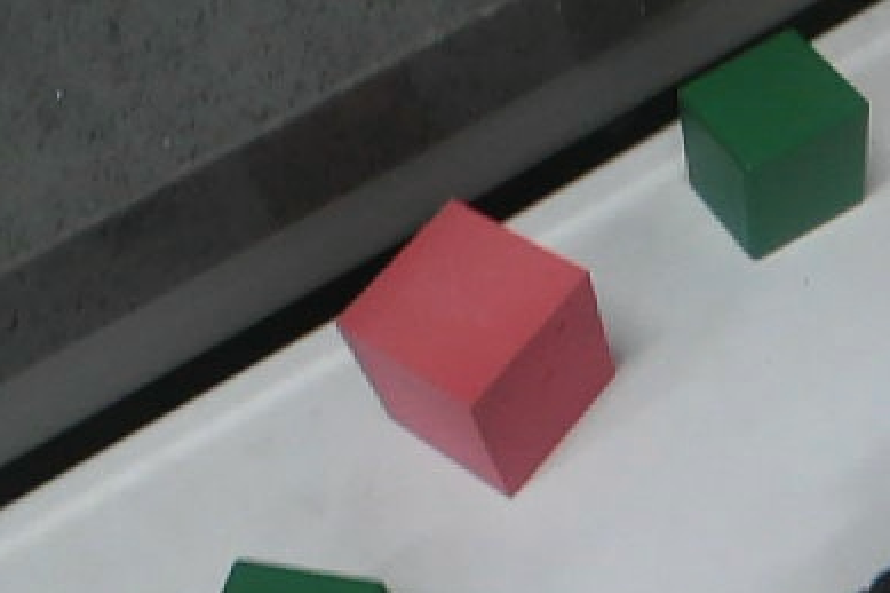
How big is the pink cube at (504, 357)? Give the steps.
True size ≈ 8.0 cm
Edges: (389, 263), (577, 417)
Apparent size = sqrt((577 - 389)^2 + (417 - 263)^2) = 243 px
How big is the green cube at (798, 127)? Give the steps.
True size ≈ 6.9 cm
Edges: (693, 187), (859, 94)
Apparent size = sqrt((859 - 693)^2 + (187 - 94)^2) = 190 px
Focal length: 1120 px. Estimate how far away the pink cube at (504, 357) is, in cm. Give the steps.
Depth = focal length * true size / apparent size = 1120 * 8.0 / 243 = 36.9 cm
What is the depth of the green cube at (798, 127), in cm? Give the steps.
Depth = focal length * true size / apparent size = 1120 * 6.9 / 190 = 40.7 cm
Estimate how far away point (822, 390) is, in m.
0.377
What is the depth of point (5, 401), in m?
0.391
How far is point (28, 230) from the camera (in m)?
0.347
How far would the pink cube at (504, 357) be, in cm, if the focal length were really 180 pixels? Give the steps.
Depth = focal length * true size / apparent size = 180 * 8.0 / 243 = 5.9 cm
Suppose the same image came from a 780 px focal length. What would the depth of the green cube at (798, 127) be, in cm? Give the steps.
Depth = focal length * true size / apparent size = 780 * 6.9 / 190 = 28.3 cm
